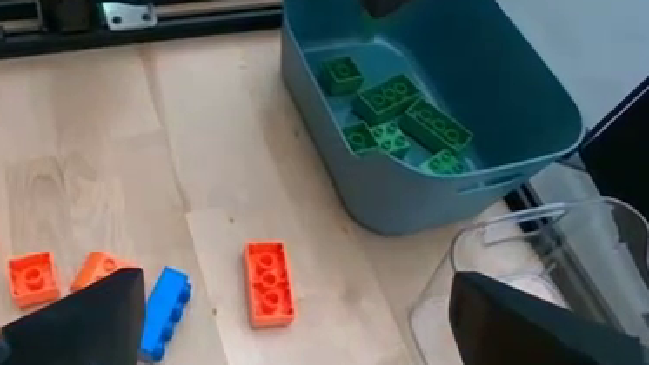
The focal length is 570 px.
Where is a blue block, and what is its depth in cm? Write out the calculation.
Position in the image: (162, 310)
Edges: (142, 361), (181, 269)
Apparent size = sqrt((181 - 142)^2 + (361 - 269)^2) = 100 px
Physical size ≈ 7.0 cm
Depth = focal length * physical size / apparent size = 570 * 7.0 / 100 = 39.9 cm
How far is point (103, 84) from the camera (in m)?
0.55
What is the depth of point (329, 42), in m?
0.61
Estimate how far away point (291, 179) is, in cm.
51.9
